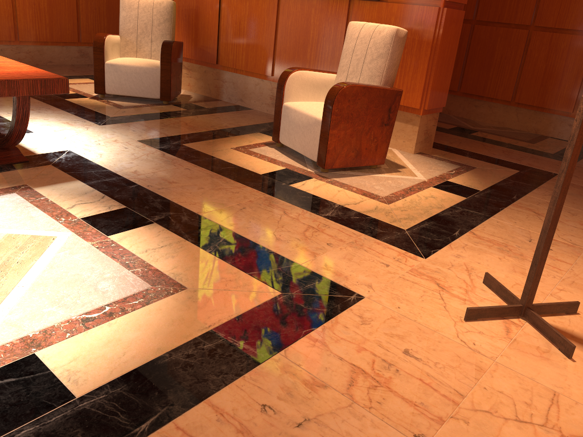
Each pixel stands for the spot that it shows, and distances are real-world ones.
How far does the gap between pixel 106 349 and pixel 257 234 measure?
3.24ft

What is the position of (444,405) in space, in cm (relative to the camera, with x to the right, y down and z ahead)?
(43, 59, 143)

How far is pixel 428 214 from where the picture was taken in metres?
2.83

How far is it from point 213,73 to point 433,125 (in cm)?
249

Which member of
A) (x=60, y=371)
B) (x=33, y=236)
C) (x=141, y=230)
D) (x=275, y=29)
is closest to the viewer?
(x=60, y=371)

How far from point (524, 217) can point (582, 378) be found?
4.89 ft

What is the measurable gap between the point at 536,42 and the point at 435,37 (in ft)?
7.12

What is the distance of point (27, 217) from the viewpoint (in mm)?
2280

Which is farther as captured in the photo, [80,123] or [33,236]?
[80,123]

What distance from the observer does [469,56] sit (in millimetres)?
5761

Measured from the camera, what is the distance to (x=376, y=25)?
3490mm

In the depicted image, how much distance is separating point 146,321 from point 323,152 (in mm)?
1920

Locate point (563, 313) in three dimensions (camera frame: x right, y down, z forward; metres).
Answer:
(1.06, 0.45, 1.97)

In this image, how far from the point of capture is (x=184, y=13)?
5516mm

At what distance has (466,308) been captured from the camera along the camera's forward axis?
1928mm

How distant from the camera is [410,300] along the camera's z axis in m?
1.95

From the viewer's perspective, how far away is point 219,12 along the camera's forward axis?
5212 mm

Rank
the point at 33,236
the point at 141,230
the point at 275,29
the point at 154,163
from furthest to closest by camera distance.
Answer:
the point at 275,29, the point at 154,163, the point at 141,230, the point at 33,236

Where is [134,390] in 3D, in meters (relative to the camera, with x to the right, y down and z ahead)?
(-0.42, 0.52, 1.36)

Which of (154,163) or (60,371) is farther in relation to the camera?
(154,163)

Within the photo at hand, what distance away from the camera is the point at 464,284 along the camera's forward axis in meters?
2.11

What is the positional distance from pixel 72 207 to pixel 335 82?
218 centimetres

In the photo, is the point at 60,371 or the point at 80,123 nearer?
the point at 60,371
